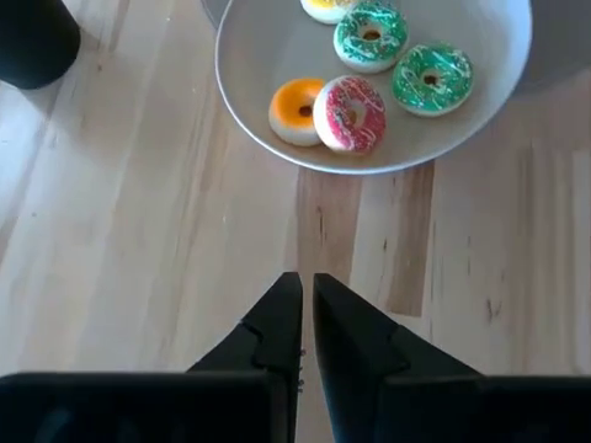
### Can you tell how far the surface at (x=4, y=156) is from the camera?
The depth of the surface at (x=4, y=156) is 32.3 centimeters.

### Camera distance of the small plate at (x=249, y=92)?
The small plate at (x=249, y=92) lies at roughly 27.8 centimeters from the camera.

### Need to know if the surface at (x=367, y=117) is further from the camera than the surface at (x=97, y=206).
No

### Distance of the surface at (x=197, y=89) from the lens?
From the lens, the surface at (x=197, y=89) is about 30.9 centimeters away.

